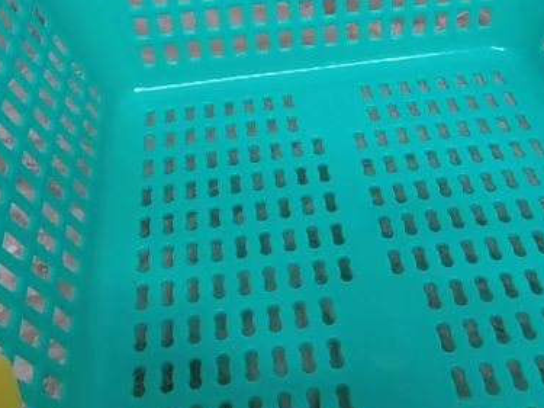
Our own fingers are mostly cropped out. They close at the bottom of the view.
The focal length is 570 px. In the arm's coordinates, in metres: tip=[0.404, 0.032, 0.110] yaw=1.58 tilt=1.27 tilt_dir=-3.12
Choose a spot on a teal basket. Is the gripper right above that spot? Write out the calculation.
Teal basket: at (298, 66)
Spot straight below the gripper: below the picture
Gap right in the picture ≈ -0.003 m
Gap up in the picture ≈ 0.230 m
Picture right, in the arm's axes = (cos(yaw), sin(yaw)) = (cos(1.58), sin(1.58)) = (-0.009, 1.000)
Picture up, in the arm's axes = (-sin(yaw), cos(yaw)) = (-1.000, -0.009)
Move = gap right * picture right + gap up * picture up = -0.003 * (-0.009, 1.000) + 0.230 * (-1.000, -0.009) = (-0.230, -0.005) m
Goal = tip + move = (0.404, 0.032) + (-0.230, -0.005) = (0.174, 0.027) m
Distance to move = sqrt((-0.230)^2 + (-0.005)^2) = 0.230 m
Lined up (within 0.02 m)? 0.230 >= 0.02, so no
